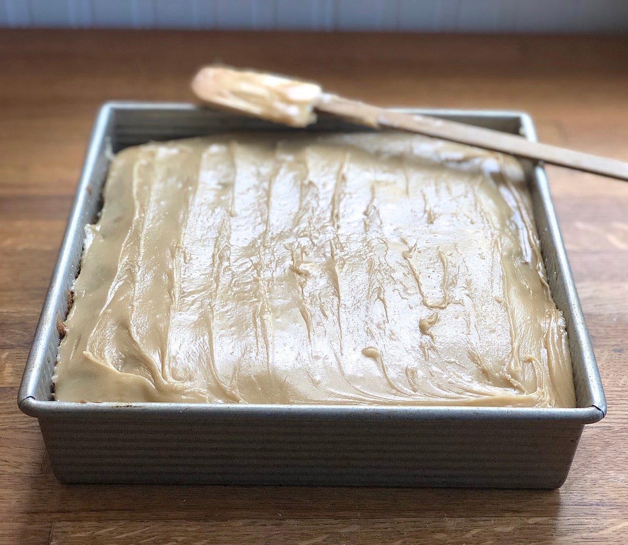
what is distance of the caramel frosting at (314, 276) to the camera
Approximately 0.559 meters.
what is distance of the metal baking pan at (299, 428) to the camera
Approximately 0.487 meters.
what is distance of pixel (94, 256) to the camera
Approximately 0.573 meters.
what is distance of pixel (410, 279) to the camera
Approximately 0.558 meters.
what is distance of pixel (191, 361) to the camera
Approximately 0.516 meters.
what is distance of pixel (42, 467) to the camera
Approximately 0.527 meters.
